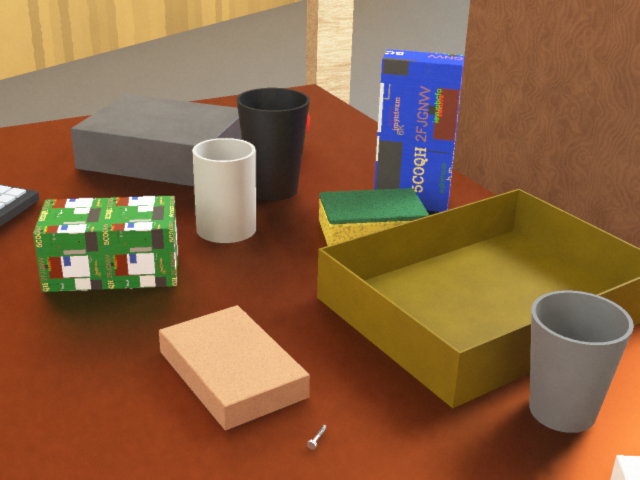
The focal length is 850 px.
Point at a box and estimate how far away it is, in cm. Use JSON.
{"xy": [233, 366], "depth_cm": 67.2}
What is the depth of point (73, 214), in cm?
81.0
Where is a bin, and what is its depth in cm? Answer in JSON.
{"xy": [471, 287], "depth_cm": 82.8}
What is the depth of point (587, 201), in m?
1.32
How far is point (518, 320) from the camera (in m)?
0.78
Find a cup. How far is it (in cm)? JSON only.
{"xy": [275, 137], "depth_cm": 95.0}
